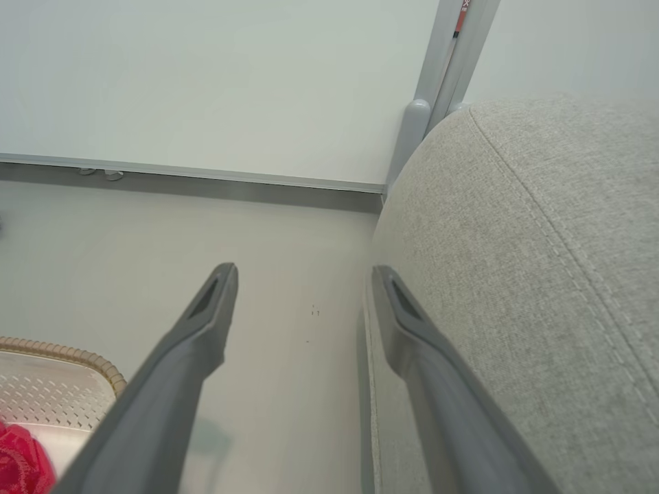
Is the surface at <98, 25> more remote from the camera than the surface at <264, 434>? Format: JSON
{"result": true}
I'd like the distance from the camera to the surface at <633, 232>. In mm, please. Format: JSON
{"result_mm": 153}
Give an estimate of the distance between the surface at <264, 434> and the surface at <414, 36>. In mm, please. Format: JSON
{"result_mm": 562}
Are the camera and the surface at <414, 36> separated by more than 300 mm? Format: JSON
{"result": true}
